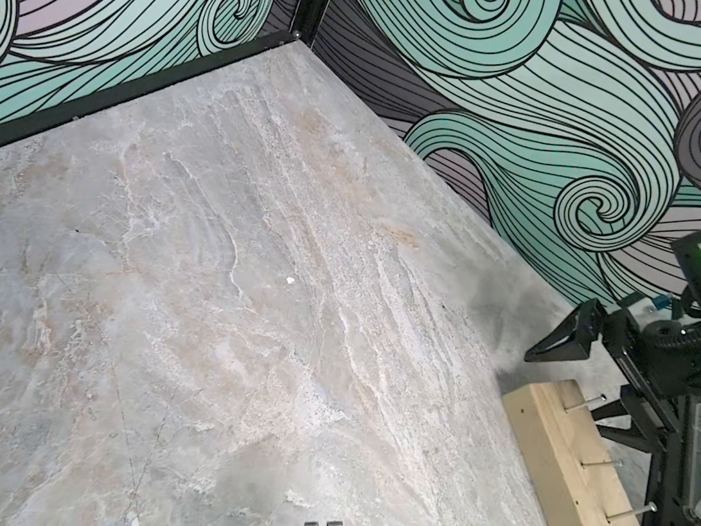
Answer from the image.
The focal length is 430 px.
Compared to the spot at [186, 404], how much farther from the lens is the pale wooden block at [578, 498]?
A. 1.5 inches B. 0.3 inches C. 3.3 inches D. 0.7 inches
C.
20 inches — is the spot at [594, 189] closer than that to the camera?
A. No B. Yes
A.
Which is the closer of the two, the spot at [30, 402] or the spot at [507, 511]?
A. the spot at [30, 402] B. the spot at [507, 511]
A.
What's the camera depth reading for the spot at [65, 426]?
A. 5.6 inches B. 11.2 inches
B.
Find the depth of the spot at [391, 312].
A. 32.8 inches B. 57.7 inches C. 18.7 inches
C.
What's the distance to the spot at [407, 345] from the camera position?
A. 35.6 inches B. 18.1 inches C. 9.2 inches
B.
how far is the spot at [186, 404] from the pale wooden block at [578, 498] in real life
A. 9.7 inches B. 14.8 inches
B.
